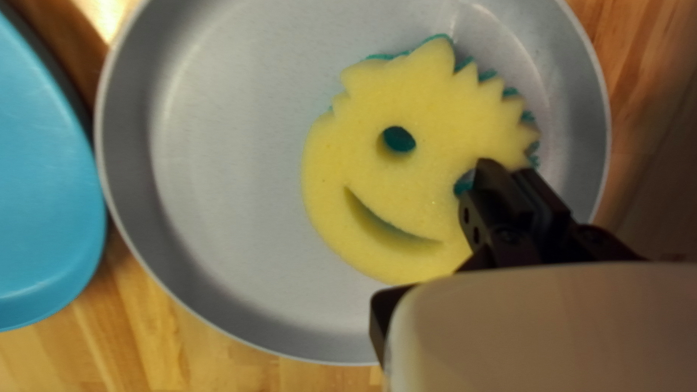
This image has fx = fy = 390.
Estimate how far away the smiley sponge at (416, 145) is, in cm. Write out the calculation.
Physical size: about 9.7 cm
Edges: (342, 258), (472, 62)
Size in pixels = sqrt((472 - 342)^2 + (258 - 62)^2) = 235 px
Distance = focal length * physical size / size in pixels = 390 * 9.7 / 235 = 16.1 cm
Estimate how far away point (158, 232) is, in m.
0.223
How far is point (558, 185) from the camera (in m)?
0.215
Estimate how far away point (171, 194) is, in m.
0.219
